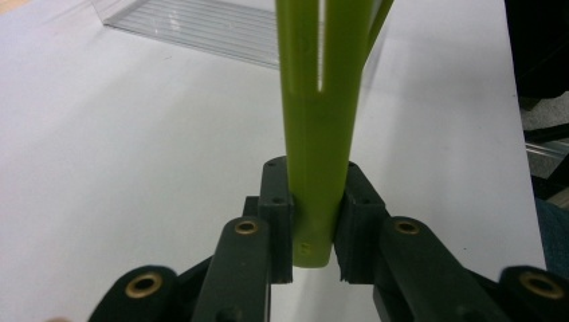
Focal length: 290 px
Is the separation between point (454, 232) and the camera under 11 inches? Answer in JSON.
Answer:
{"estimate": true}
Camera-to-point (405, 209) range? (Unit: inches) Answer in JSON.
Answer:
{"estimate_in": 7.2}
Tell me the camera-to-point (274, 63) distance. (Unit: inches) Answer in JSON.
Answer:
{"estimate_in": 10.5}
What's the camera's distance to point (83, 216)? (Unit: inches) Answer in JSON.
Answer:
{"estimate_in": 6.7}
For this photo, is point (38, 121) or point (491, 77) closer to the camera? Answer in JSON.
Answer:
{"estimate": "point (38, 121)"}
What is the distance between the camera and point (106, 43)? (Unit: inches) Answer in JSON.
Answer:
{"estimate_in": 11.0}
